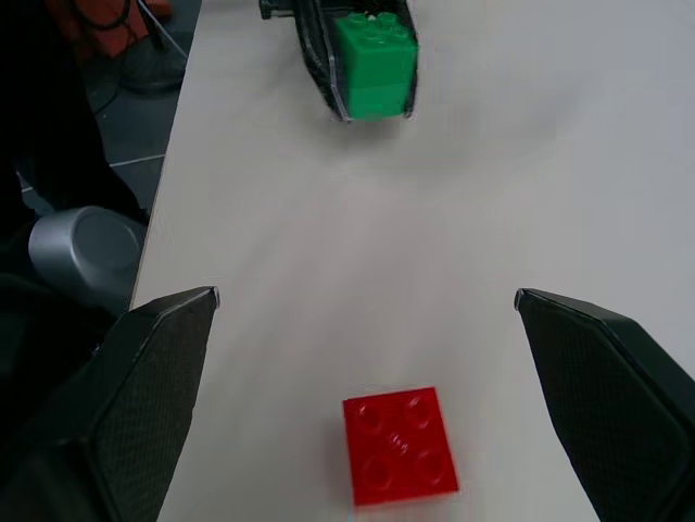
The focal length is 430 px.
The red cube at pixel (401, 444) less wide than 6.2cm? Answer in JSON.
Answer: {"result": true}
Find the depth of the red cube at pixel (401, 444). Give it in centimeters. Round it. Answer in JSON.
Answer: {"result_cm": 13}
